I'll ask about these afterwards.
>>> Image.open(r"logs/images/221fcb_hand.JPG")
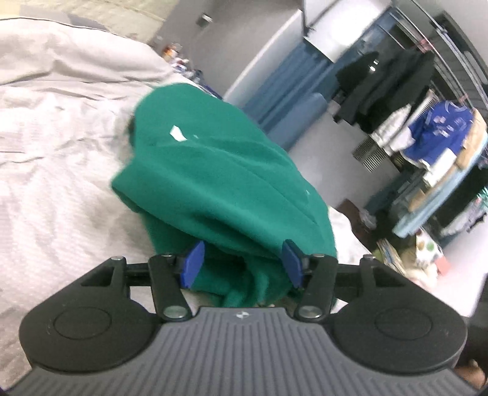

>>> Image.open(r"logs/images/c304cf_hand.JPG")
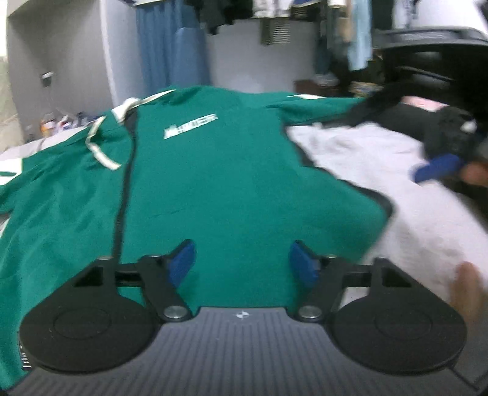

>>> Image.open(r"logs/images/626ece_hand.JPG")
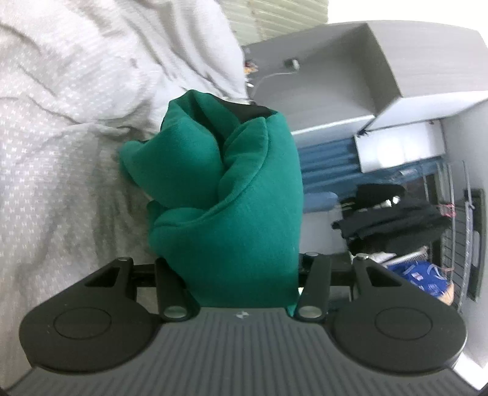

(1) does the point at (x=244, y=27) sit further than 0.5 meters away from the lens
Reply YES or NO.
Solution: YES.
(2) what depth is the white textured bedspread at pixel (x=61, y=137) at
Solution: About 0.13 meters.
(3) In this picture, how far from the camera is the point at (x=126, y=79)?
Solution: About 0.21 meters.
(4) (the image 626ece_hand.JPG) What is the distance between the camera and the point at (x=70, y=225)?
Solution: About 0.13 meters.
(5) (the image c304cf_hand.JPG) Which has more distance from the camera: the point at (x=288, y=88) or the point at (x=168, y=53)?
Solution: The point at (x=288, y=88).
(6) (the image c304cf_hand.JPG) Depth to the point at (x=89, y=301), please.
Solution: About 0.06 meters.
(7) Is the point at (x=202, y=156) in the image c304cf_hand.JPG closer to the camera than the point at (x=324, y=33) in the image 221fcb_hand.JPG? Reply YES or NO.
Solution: YES.
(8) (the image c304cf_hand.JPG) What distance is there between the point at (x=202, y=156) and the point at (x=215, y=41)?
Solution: About 2.02 meters.
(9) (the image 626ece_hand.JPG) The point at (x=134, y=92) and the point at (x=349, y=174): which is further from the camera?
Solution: The point at (x=349, y=174).
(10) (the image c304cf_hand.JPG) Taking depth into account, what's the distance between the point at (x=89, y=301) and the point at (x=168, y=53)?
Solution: About 2.19 meters.
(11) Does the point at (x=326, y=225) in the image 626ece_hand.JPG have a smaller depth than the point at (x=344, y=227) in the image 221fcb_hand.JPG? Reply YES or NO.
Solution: NO.
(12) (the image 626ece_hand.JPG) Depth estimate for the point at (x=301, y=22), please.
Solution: About 0.83 meters.
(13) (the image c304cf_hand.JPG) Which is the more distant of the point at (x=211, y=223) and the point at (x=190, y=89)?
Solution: The point at (x=190, y=89).
